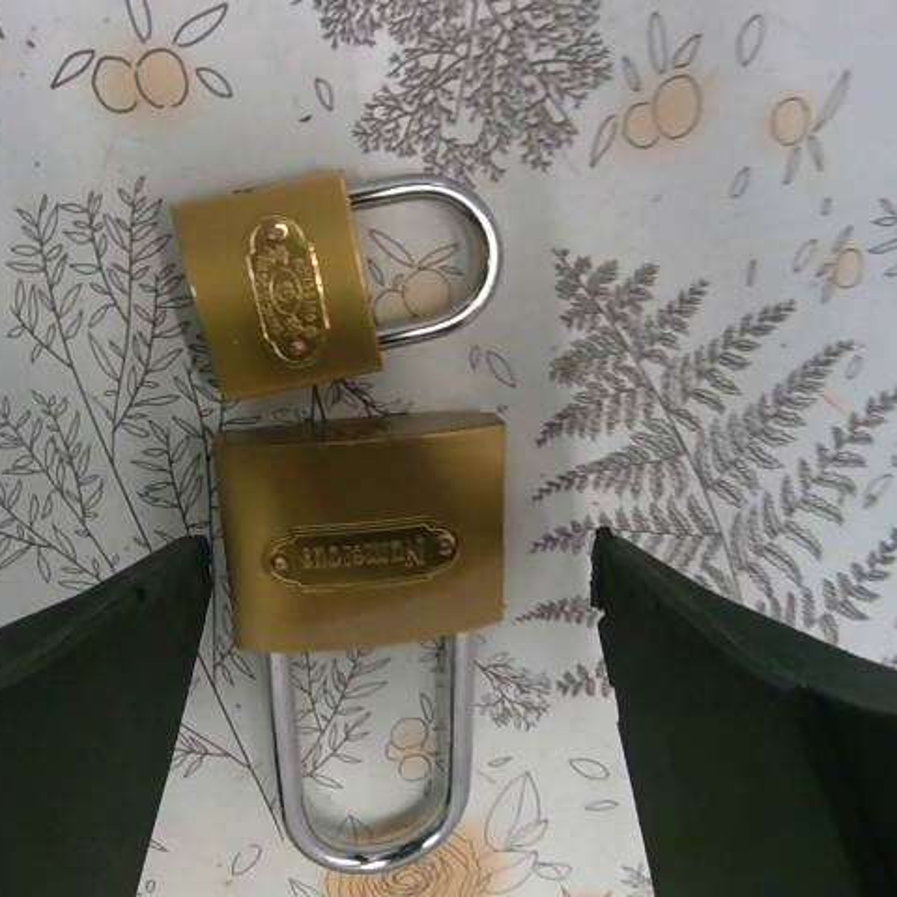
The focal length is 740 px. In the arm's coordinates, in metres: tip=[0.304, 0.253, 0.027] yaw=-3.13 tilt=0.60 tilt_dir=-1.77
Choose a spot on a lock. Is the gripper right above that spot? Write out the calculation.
Lock: pixel (275, 270)
Where the gripper would land: (399, 551)
Offset right in the picture ≈ -0.022 m
Offset up in the picture ≈ 0.056 m
Picture right, in the arm's axes = (cos(yaw), sin(yaw)) = (cos(-3.13), sin(-3.13)) = (-1.000, -0.012)
Picture up, in the arm's axes = (-sin(yaw), cos(yaw)) = (0.012, -1.000)
Move = offset right · picture right + offset up · picture up = -0.022 · (-1.000, -0.012) + 0.056 · (0.012, -1.000) = (0.023, -0.056) m
Target = tip + move = (0.304, 0.253) + (0.023, -0.056) = (0.327, 0.197) m
Length of the move = √(0.023² + (-0.056)²) = 0.061 m
Lined up (within 0.02 m)? 0.061 ≥ 0.02, so no
